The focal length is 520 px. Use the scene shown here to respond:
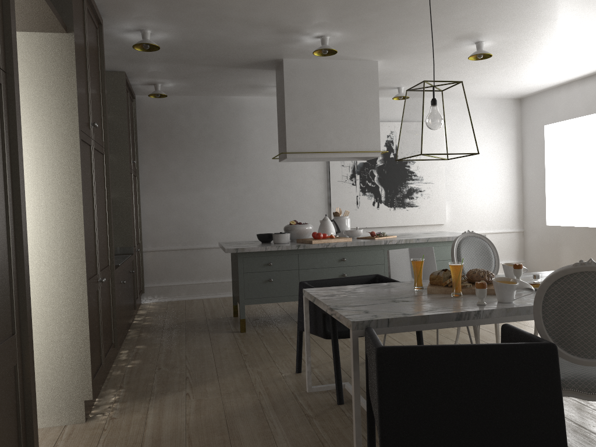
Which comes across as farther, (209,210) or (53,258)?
(209,210)

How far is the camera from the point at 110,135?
4.84 metres

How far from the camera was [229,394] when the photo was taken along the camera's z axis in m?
2.90

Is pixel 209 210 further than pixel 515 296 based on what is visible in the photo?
Yes

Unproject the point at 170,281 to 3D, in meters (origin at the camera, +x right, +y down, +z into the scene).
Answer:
(-1.49, 0.68, 6.01)

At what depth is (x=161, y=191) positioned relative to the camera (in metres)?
5.96

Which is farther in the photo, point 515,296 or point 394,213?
point 394,213

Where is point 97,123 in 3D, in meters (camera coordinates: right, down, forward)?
(-1.29, -0.64, 3.31)

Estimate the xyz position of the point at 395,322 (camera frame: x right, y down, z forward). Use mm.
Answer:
(395, 400, 2092)

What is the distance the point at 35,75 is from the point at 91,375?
150 cm

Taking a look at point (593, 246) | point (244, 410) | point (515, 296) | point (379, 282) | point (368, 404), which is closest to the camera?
point (368, 404)

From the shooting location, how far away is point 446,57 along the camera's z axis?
15.7 ft

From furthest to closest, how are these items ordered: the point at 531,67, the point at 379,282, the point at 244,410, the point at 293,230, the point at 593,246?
the point at 593,246
the point at 531,67
the point at 293,230
the point at 379,282
the point at 244,410

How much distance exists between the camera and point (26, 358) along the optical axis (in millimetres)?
1611

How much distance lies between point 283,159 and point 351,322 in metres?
2.95

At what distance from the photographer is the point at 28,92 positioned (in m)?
2.49

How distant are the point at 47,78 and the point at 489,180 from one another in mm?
5752

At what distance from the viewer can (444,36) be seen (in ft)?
13.7

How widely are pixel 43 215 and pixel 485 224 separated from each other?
5734mm

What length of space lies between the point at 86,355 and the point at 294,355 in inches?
58.8

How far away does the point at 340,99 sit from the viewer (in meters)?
4.75

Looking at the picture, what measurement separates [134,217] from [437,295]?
3.71 metres

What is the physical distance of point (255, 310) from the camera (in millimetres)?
5260
